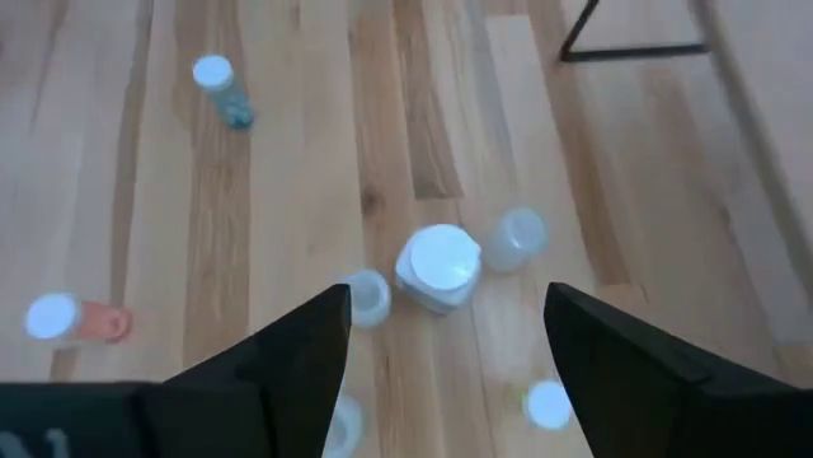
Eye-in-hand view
Q1. In a horizontally flipped copy of this photo, is the white cap at (55, 311) to the left or right of the white bottle at (438, 258)?
A1. Right.

Q2. In a mirrored copy of this image, which would be further left, the white bottle at (438, 258) or the white cap at (55, 311)?
A2. The white bottle.

